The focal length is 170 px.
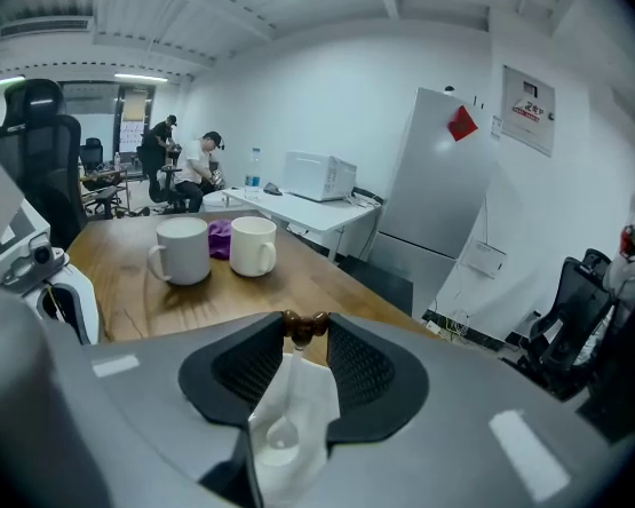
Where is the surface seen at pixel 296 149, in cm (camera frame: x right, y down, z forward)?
(-22.1, -115.5, 169.3)

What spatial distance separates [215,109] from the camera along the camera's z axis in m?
2.187

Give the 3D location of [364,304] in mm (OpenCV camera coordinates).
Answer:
(89, 98, 323)

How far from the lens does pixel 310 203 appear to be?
2.845 feet

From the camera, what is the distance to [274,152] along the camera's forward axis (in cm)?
185.9

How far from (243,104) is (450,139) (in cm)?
270.4

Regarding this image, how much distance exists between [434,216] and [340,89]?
149.9cm

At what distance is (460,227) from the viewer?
2.599 ft

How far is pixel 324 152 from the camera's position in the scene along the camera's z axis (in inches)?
61.29

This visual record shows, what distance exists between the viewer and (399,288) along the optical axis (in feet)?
2.911

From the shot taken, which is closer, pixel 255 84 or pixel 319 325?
pixel 319 325

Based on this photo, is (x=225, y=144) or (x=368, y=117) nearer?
(x=368, y=117)

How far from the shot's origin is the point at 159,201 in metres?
1.561

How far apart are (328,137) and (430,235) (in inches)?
51.63

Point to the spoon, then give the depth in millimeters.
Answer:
[303, 327], 101 millimeters

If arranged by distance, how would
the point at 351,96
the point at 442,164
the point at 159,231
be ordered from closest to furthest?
the point at 159,231 < the point at 442,164 < the point at 351,96

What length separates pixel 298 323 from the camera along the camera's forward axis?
3.97 inches

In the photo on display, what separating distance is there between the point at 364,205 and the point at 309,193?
42.4 cm
